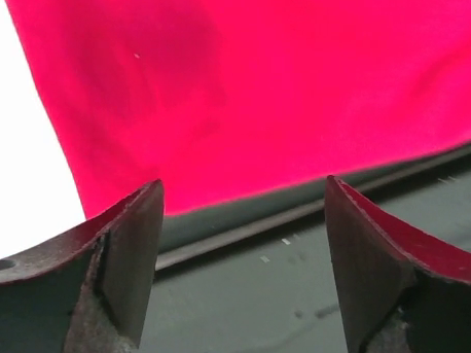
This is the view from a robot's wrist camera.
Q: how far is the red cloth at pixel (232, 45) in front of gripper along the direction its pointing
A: 55 mm
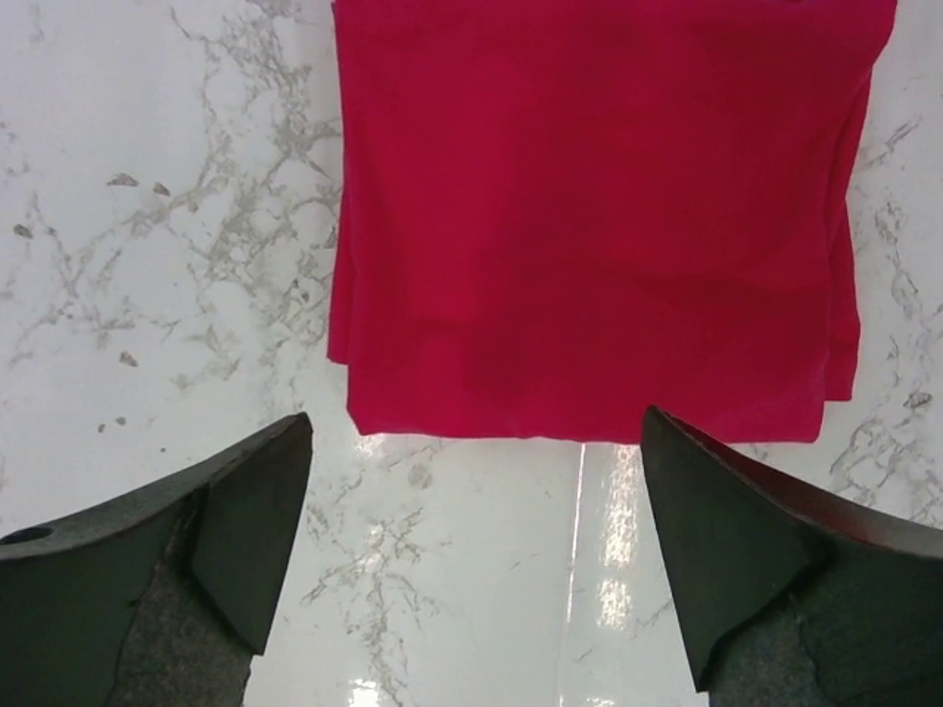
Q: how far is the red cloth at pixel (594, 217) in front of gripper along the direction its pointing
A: 122 mm
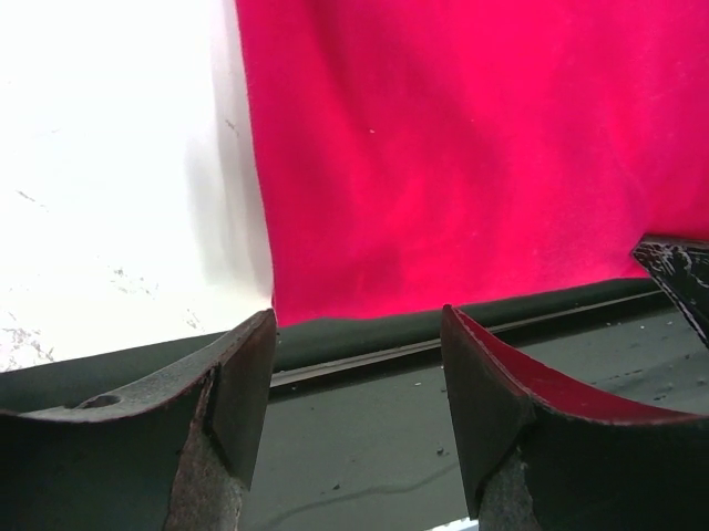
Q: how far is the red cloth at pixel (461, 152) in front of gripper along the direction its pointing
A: 64 mm
